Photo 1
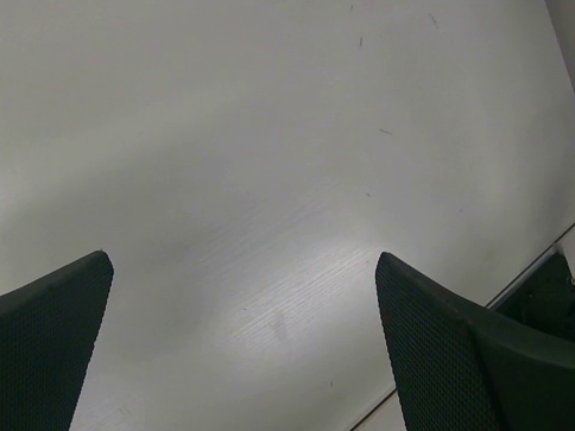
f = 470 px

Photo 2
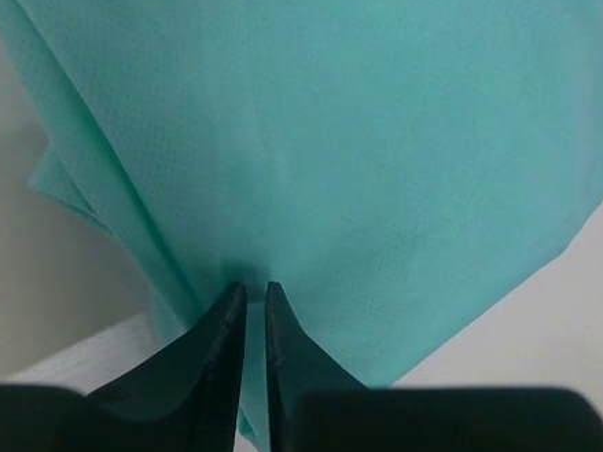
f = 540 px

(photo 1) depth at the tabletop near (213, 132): 40 cm
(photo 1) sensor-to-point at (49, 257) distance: 33 cm
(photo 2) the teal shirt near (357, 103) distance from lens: 15 cm
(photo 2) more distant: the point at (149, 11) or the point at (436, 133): the point at (436, 133)
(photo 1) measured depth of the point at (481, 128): 58 cm
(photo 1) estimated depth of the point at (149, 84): 37 cm
